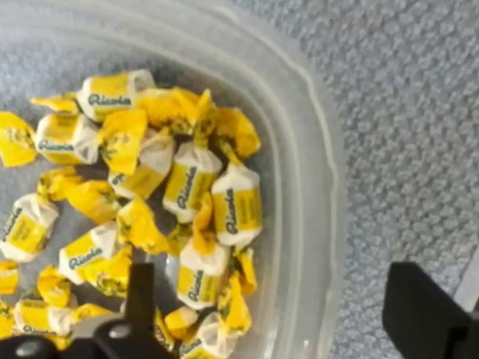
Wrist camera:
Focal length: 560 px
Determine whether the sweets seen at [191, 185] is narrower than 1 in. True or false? True
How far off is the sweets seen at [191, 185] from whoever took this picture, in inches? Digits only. 6.9
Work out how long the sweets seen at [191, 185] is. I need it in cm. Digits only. 2.4
